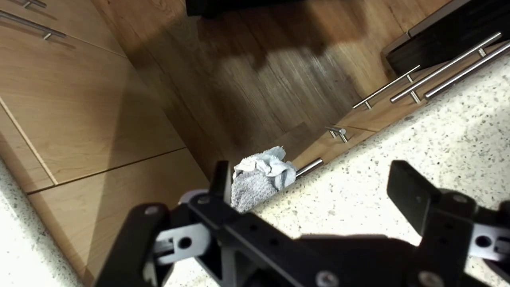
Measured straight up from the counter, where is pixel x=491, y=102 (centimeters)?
~0.0 cm
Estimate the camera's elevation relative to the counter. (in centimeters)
~33.3 cm
